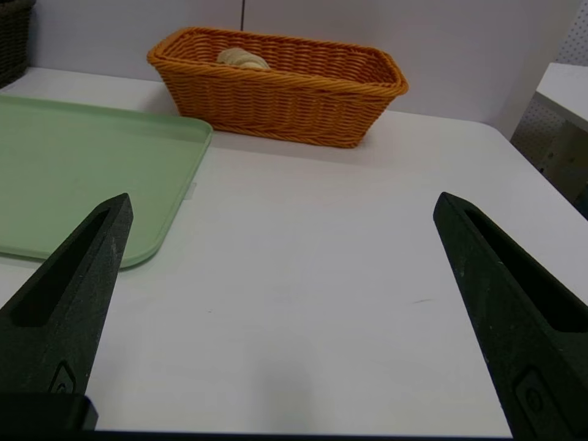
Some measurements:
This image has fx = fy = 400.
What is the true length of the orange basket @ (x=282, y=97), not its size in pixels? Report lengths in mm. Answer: around 261 mm
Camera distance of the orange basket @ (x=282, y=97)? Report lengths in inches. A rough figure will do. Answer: About 17 in from the camera.
